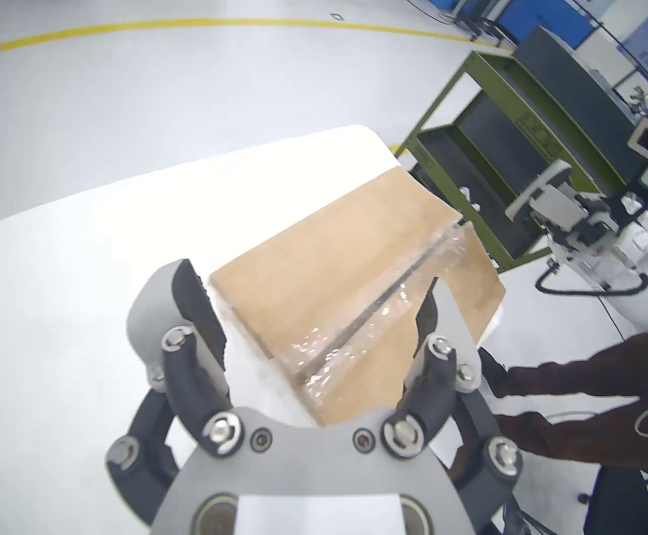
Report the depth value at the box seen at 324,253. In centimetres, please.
~26.0 centimetres
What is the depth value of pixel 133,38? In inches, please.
~52.3 inches
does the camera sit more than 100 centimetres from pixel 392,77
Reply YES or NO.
YES
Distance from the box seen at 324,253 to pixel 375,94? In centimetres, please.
~213.1 centimetres
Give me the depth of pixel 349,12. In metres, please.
~2.293 metres
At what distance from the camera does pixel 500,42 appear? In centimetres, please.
~349.4 centimetres
